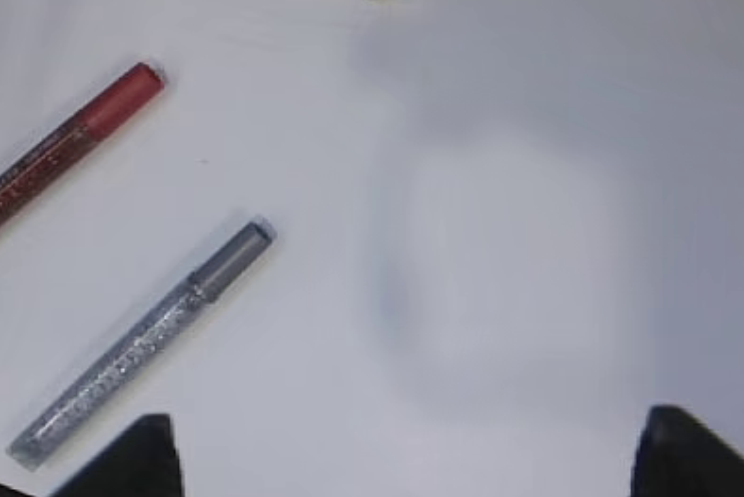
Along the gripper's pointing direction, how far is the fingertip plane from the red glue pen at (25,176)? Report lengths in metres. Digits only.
0.235
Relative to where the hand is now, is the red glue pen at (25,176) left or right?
left
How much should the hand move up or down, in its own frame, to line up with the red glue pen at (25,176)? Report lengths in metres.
0.050 down
